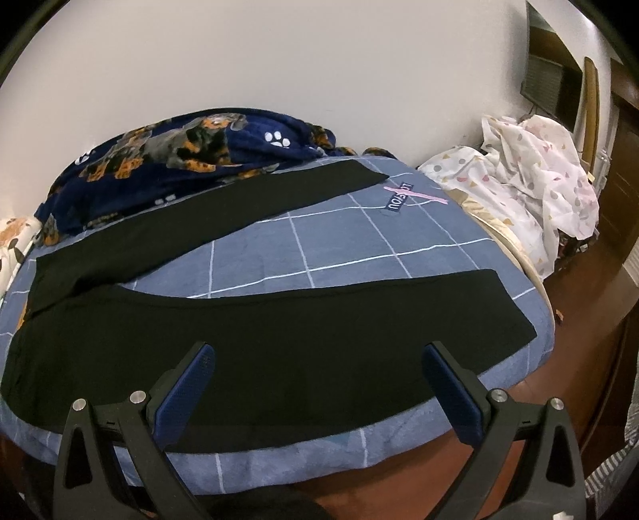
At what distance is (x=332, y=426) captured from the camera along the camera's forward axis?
175 millimetres

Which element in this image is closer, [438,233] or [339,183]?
[438,233]

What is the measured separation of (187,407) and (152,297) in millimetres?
238

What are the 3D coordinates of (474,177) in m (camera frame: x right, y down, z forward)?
(0.515, -0.313, 0.650)

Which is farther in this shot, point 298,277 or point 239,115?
point 239,115

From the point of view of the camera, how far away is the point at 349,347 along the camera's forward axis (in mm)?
232

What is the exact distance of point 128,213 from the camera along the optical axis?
0.41 meters

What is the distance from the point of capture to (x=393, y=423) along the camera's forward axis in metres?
0.18

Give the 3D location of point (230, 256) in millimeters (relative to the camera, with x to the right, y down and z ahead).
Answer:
(-121, -21, 325)

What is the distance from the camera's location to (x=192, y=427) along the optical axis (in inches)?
6.35

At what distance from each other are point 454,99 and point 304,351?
977mm

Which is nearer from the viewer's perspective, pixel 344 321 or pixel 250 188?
pixel 344 321

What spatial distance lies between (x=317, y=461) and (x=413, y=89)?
929 mm

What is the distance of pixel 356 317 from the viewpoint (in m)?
0.26

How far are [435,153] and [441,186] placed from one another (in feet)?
0.72

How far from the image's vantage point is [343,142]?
68.2cm

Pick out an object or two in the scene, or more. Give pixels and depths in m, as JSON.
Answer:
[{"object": "dog-print blanket", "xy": [180, 148], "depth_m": 0.404}, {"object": "bed", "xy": [360, 248], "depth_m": 0.339}]

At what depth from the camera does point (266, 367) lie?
0.21 m
